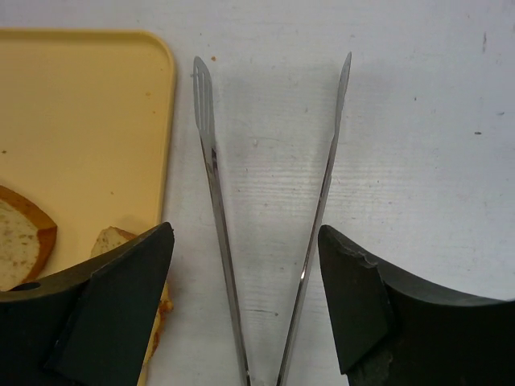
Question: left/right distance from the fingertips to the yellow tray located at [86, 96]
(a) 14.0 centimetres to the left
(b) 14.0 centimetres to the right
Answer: a

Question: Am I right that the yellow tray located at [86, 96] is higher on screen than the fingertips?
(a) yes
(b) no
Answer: a

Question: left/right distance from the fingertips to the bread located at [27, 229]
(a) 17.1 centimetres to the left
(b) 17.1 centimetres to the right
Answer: a

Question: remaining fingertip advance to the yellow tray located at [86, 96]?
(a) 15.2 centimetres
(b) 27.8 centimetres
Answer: a

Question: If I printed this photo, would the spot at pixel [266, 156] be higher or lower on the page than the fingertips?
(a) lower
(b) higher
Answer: b

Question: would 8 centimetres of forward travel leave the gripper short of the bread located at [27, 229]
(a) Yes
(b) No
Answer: b

